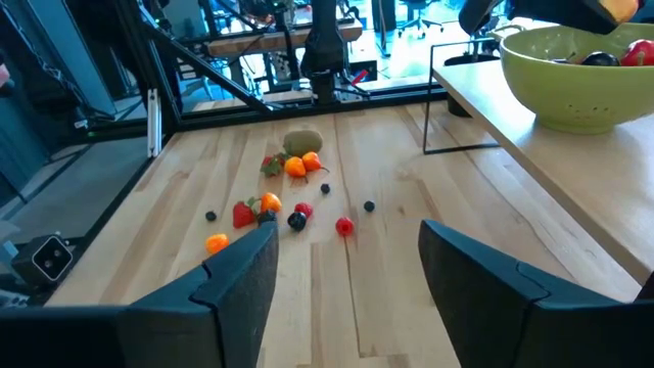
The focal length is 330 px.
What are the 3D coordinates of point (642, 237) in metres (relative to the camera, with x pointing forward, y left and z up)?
(0.192, -0.185, -0.031)

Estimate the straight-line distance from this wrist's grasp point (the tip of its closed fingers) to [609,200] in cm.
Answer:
21.2

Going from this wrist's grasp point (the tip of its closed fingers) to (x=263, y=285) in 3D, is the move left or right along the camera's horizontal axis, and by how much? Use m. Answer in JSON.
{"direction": "left", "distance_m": 0.027}

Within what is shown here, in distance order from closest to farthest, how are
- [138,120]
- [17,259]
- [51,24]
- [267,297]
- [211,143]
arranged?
[267,297] → [17,259] → [211,143] → [138,120] → [51,24]

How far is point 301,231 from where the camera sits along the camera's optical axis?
17.50 inches

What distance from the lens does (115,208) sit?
54.2cm

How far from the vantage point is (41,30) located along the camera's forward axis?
2644 mm

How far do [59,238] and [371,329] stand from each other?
1.331 feet

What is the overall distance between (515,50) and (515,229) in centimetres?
20.9

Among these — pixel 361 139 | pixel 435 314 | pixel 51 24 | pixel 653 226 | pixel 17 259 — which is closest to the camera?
pixel 653 226

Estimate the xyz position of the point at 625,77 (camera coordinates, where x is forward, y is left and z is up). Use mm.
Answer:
(225, -205, 74)

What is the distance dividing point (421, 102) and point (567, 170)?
54.0cm

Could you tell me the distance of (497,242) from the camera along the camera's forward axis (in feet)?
1.28

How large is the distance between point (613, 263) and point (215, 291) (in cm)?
44.0

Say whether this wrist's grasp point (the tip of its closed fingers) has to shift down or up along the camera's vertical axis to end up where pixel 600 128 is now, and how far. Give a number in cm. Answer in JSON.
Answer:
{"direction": "up", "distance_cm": 6.5}

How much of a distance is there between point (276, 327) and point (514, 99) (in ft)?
1.16

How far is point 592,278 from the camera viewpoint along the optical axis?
0.34 m

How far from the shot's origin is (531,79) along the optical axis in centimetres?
26.8

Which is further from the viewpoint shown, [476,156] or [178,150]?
[178,150]

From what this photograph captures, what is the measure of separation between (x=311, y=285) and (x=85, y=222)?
40.8 centimetres

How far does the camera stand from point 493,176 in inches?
19.65

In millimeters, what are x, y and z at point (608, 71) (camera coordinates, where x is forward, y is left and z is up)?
(226, -195, 78)

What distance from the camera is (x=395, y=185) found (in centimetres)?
50.7

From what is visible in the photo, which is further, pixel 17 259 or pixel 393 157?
pixel 393 157

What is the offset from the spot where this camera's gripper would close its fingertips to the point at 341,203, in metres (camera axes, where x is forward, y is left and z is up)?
(0.374, -0.012, -0.009)

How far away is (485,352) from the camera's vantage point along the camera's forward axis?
0.07 meters
